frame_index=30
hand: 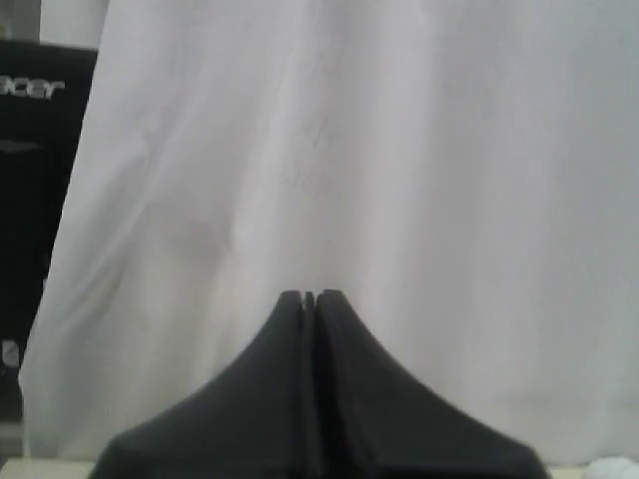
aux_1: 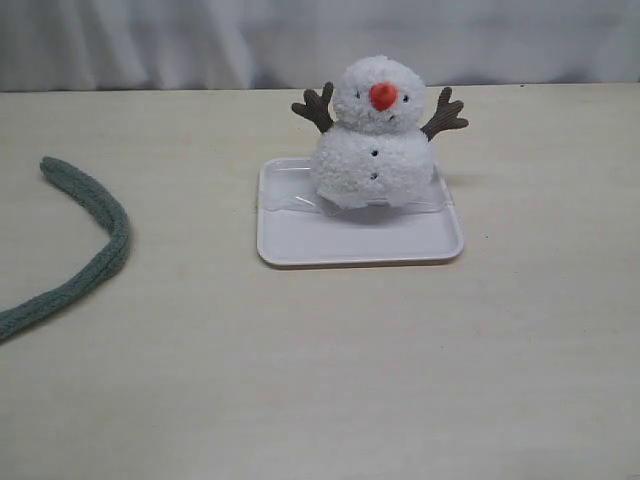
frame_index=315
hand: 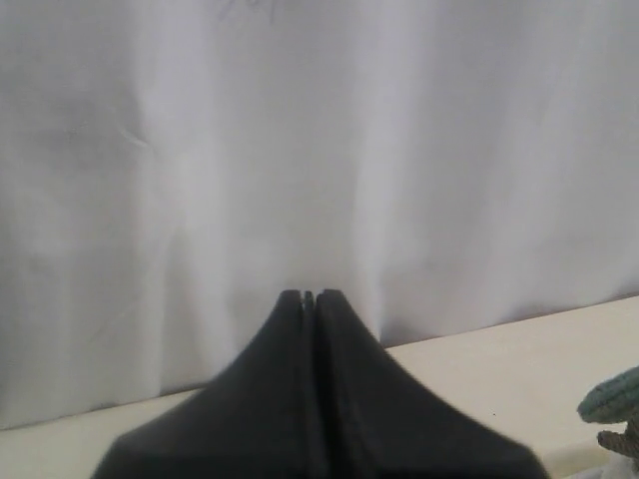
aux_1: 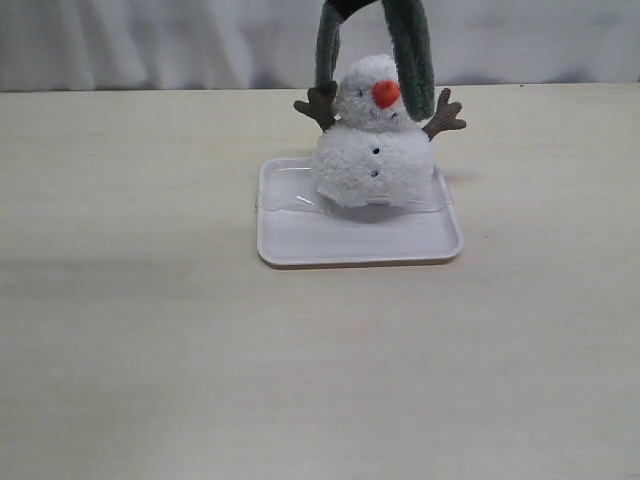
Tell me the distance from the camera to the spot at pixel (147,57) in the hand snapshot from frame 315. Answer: roughly 35.9 cm
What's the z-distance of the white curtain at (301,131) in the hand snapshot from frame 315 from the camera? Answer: roughly 42.5 cm
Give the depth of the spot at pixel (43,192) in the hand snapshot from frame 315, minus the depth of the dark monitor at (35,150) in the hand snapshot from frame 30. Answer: -29.3 cm
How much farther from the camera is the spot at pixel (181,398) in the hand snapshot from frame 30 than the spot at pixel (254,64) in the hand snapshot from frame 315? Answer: 26.4 cm
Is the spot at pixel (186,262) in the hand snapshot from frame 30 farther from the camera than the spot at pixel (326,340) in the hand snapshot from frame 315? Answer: yes
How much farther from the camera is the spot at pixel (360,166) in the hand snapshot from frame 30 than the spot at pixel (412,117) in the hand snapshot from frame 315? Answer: 17.7 cm
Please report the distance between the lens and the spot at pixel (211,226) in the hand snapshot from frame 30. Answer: roughly 60.3 cm
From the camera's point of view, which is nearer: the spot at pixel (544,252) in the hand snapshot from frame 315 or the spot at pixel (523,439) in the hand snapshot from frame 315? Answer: the spot at pixel (523,439) in the hand snapshot from frame 315
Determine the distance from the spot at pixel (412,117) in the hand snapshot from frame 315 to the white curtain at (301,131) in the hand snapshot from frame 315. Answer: roughly 10.5 cm
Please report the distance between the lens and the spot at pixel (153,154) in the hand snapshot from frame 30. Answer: roughly 58.7 cm
